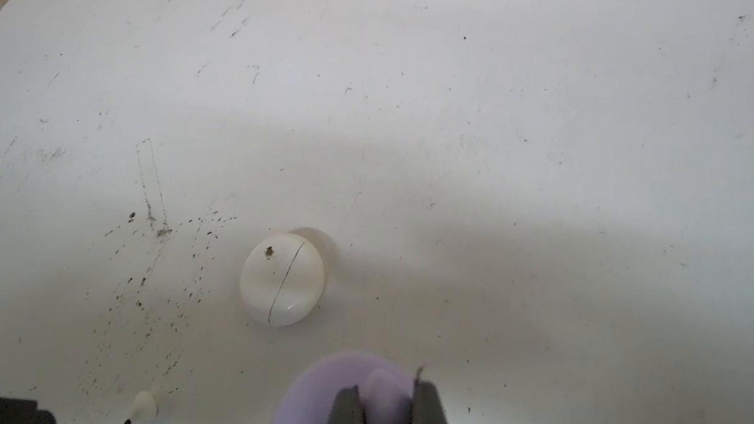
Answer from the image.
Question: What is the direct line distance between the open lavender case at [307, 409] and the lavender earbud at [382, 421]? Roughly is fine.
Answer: 1 in

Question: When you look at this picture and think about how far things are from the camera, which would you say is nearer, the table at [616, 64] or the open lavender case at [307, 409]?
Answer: The open lavender case

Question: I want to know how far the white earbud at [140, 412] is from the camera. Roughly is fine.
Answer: 9 in

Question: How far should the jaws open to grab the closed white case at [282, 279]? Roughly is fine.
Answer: 2 in

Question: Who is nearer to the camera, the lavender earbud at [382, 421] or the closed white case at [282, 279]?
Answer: The lavender earbud

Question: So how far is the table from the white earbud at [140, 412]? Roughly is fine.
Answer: 14 in

